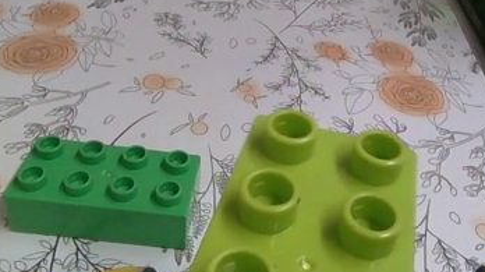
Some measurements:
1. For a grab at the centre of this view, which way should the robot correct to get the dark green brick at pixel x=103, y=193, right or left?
left
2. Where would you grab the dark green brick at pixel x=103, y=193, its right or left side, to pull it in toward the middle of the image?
right
